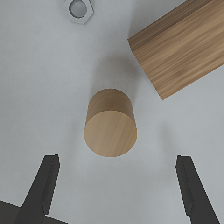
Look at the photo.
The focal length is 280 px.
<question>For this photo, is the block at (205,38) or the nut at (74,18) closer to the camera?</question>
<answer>The block is the nearer one.</answer>
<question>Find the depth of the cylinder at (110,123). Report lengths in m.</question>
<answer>Maybe 0.200 m.</answer>
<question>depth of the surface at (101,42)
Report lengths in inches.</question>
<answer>It's about 8.7 in away.</answer>
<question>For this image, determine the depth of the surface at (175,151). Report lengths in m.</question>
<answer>Depth: 0.265 m.</answer>
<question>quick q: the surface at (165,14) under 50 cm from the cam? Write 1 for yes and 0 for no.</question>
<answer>1</answer>
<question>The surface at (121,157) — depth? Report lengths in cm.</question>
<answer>Depth: 26.6 cm.</answer>
